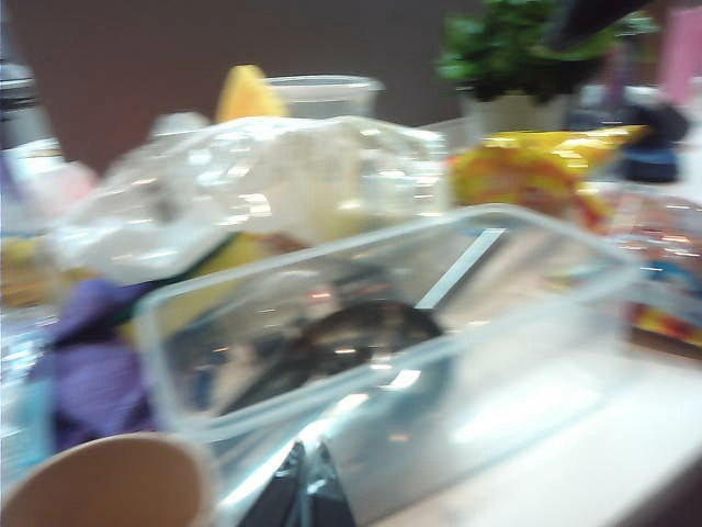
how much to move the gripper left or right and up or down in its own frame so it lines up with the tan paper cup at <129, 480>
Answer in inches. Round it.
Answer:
3 inches to the left / 4 inches down
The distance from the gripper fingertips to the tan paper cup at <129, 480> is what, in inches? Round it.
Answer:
6 inches
